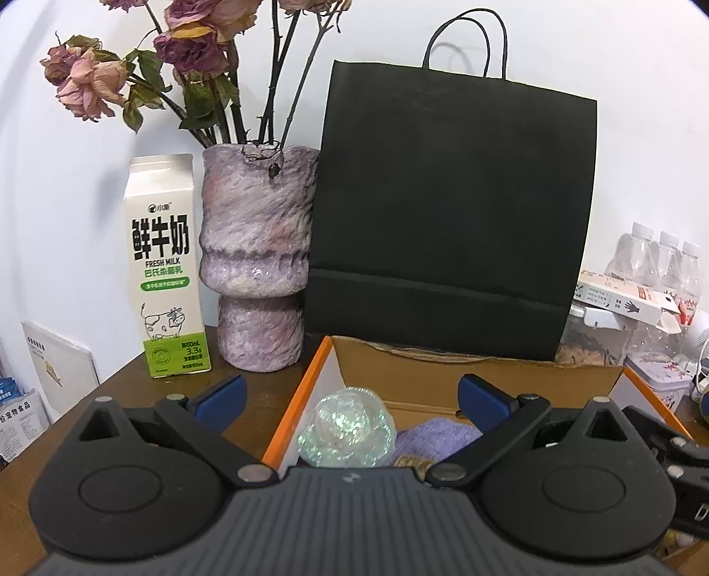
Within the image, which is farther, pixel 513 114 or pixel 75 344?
pixel 75 344

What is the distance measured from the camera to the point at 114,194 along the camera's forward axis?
44.6 centimetres

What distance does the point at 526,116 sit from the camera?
22.8 cm

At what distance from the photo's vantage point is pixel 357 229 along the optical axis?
0.944ft

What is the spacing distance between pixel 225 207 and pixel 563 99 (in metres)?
0.326

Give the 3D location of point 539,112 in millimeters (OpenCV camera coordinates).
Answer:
(164, -160, 223)

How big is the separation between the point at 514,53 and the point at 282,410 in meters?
0.492

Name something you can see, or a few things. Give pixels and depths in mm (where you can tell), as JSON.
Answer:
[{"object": "iridescent glittery ball", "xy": [348, 427], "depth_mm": 180}, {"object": "black paper bag", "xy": [451, 212], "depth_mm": 269}, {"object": "open cardboard box", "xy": [479, 367]}, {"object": "milk carton", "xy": [165, 265], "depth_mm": 286}, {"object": "purple cloth", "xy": [437, 436], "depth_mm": 235}]

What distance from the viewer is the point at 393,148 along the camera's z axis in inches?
10.35

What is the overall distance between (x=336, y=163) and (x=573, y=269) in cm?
23.7

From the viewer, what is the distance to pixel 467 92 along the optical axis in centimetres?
23.6

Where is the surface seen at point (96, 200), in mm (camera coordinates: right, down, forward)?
(-469, -173, 456)

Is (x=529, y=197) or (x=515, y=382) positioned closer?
(x=529, y=197)

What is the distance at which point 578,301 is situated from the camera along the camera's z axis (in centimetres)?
28.5

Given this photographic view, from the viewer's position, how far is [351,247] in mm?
293

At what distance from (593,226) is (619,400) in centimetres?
22.4

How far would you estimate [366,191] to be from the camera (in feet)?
0.909

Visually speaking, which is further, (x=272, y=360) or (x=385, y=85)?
(x=272, y=360)
